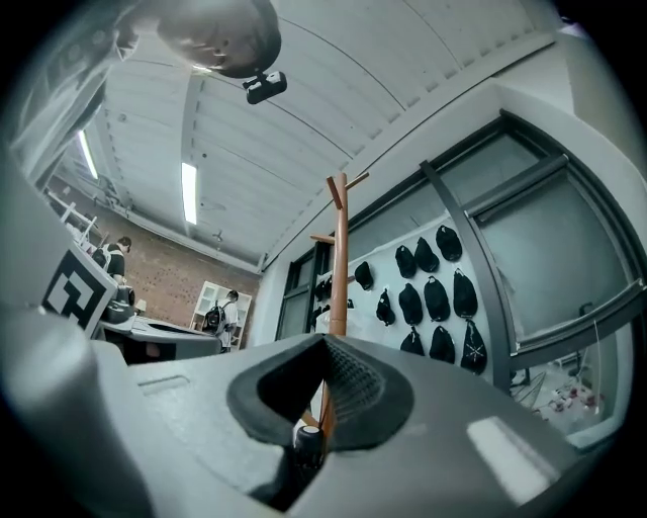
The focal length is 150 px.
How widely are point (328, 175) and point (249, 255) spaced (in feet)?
8.817

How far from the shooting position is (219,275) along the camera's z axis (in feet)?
9.770

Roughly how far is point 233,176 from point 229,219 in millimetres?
931

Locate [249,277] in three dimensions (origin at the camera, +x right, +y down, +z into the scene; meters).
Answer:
(-1.744, 0.451, 3.384)

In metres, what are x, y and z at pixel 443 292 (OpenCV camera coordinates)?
(0.694, 0.198, 0.742)

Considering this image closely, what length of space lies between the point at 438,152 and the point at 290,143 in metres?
1.409

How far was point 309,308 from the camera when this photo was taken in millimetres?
1770

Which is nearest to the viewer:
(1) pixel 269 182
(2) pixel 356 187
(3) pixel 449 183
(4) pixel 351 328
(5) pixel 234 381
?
(5) pixel 234 381

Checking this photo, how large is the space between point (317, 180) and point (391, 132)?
0.964 meters

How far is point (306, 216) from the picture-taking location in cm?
209.3

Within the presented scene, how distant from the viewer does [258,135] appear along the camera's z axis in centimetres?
126.1

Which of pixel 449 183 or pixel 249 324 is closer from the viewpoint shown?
pixel 449 183

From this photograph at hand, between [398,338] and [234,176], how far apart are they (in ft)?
8.028

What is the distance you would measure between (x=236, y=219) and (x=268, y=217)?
631mm

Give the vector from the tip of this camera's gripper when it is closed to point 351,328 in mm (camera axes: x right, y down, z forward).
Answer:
(103, 186, 387)

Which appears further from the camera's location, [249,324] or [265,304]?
[249,324]

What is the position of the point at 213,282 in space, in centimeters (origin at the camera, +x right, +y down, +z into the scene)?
(-233.7, 51.7, 284.6)

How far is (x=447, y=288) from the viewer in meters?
0.758

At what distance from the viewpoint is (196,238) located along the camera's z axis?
285.1cm

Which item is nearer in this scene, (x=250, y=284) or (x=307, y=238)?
(x=307, y=238)

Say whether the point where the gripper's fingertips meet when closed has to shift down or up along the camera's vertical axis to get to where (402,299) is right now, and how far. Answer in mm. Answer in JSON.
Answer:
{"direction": "down", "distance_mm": 210}

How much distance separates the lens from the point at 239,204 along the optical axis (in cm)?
212.4

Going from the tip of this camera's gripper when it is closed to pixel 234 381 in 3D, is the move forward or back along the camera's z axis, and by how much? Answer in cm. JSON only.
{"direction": "back", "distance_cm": 5.4}

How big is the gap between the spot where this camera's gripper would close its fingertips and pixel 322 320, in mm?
515

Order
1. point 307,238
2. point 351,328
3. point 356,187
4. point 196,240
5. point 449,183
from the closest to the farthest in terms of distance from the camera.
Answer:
point 351,328
point 449,183
point 356,187
point 307,238
point 196,240

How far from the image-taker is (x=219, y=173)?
1.642 metres

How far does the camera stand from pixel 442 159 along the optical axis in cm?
98.8
